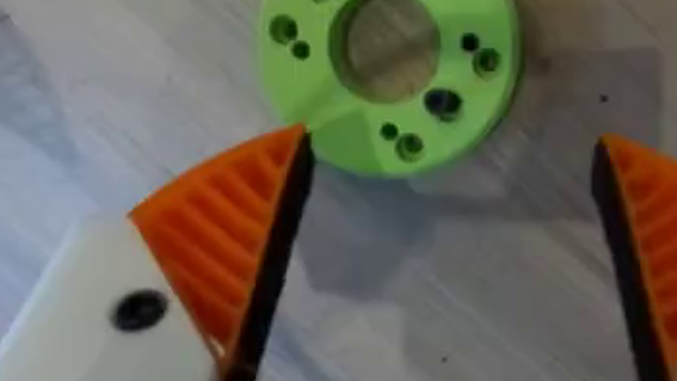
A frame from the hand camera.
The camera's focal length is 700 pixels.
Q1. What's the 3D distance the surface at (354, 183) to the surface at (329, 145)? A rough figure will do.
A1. 3cm

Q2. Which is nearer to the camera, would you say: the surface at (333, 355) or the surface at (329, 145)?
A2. the surface at (329, 145)

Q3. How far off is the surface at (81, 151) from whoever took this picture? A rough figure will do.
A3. 29cm

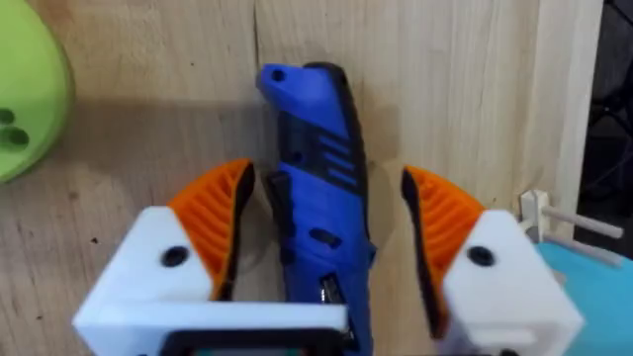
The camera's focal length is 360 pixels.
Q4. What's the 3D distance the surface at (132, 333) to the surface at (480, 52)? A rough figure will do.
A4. 27cm

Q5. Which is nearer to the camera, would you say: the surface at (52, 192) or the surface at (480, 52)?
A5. the surface at (52, 192)

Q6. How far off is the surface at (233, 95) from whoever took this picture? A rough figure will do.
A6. 19cm

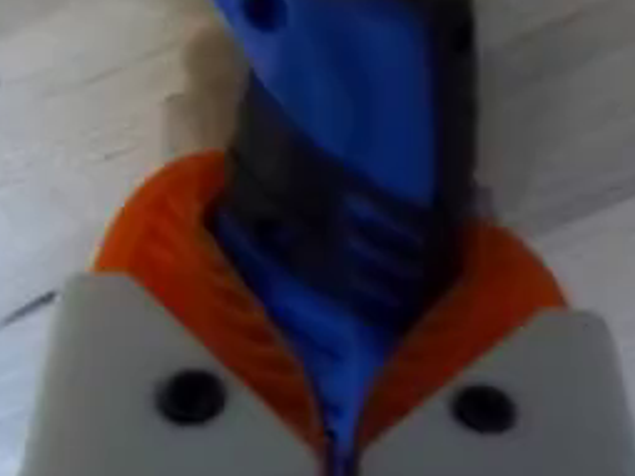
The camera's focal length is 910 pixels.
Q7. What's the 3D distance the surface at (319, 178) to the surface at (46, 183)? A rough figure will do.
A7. 7cm

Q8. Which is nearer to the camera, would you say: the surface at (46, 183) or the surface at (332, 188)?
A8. the surface at (332, 188)

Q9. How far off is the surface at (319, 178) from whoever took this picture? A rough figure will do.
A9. 16cm

